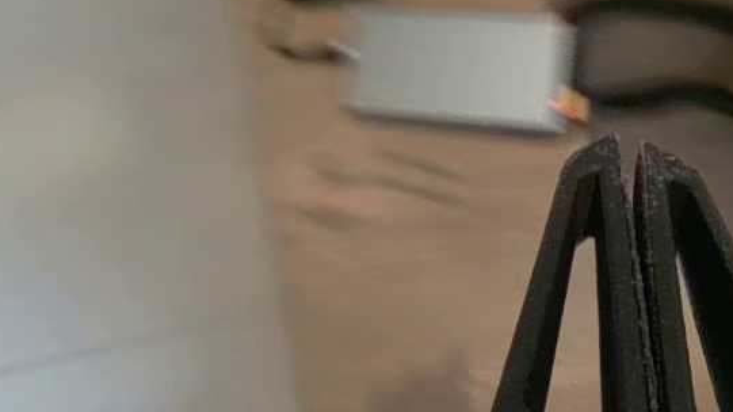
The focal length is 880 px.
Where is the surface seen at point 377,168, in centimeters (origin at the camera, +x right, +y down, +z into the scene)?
(1.5, -4.1, 99.3)

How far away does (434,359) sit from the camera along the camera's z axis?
3.152 ft

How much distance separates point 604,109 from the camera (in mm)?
865

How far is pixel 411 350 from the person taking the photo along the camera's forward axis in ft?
3.18

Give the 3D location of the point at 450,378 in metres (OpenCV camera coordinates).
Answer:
(0.091, 0.184, 0.953)

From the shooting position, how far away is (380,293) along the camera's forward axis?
0.98 meters

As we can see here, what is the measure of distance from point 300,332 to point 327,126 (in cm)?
22.9

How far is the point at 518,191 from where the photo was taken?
36.61 inches

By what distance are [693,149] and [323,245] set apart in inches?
16.32

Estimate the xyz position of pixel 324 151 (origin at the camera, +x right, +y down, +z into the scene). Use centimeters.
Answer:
(-4.2, -6.2, 101.8)

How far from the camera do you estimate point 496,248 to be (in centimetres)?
93.6

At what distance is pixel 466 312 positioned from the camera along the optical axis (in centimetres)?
94.7

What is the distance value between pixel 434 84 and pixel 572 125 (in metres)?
0.15

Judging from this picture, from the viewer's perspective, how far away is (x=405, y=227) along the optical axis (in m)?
0.97

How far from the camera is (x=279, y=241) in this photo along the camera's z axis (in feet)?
3.37
